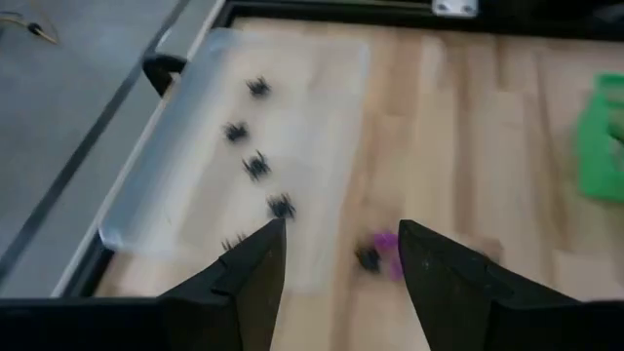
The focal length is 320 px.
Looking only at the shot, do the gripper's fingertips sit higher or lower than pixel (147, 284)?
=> The gripper's fingertips are higher in the shot.
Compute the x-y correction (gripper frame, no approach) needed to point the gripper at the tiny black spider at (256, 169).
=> Shift 7.2 cm left and 5.0 cm down.
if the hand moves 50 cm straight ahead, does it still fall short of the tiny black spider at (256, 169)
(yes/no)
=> no
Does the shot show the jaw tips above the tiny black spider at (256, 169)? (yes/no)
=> No.
